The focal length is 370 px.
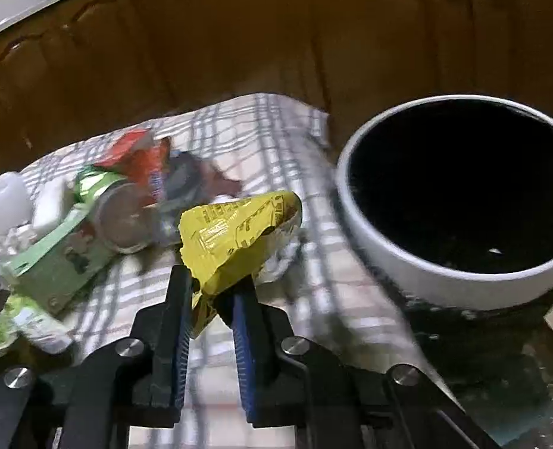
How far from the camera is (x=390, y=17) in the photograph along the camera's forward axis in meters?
0.570

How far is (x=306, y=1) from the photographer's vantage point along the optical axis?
2.249 feet

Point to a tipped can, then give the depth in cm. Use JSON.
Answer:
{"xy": [121, 214], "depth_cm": 24.0}

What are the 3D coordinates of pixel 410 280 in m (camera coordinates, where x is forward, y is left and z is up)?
(0.196, -0.076, -0.033)

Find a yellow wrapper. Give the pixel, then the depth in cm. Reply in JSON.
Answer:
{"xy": [233, 236], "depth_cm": 12.3}

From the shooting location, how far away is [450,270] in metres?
0.175

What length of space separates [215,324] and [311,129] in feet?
0.995

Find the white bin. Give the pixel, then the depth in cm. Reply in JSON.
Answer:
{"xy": [467, 274], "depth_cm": 17.1}

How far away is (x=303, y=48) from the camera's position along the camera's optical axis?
31.42 inches

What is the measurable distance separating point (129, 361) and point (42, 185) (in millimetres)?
441

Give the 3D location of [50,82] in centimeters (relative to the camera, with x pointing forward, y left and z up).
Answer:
(118.3, 89.1, 56.2)

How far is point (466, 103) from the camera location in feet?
0.941

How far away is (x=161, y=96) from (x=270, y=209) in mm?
1592

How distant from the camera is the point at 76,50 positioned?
1197 mm

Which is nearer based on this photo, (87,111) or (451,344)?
(451,344)

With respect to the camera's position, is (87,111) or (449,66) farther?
(87,111)

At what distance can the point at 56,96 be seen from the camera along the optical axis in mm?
1225

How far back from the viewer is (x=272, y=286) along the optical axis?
22.9 centimetres

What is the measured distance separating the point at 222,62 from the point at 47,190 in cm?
94.0

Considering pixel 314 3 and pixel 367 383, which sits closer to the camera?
pixel 367 383
